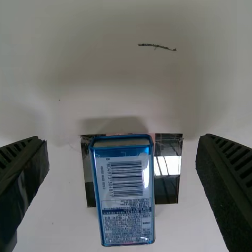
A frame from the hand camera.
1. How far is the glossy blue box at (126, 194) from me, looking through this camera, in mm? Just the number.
129
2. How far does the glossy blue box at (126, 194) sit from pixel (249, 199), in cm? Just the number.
7.6
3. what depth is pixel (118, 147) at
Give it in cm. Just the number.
12.0
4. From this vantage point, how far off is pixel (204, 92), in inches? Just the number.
5.0
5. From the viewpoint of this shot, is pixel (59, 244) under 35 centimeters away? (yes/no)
Yes.
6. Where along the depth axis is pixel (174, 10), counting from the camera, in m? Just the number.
0.112
